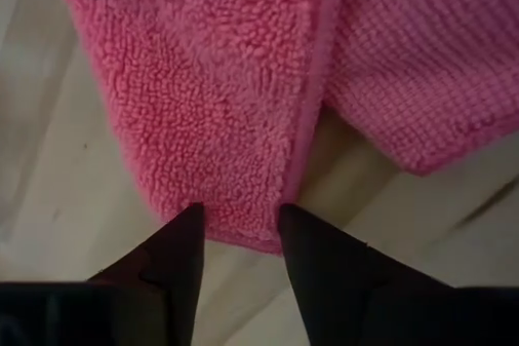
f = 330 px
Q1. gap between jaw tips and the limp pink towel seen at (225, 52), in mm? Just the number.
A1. 54

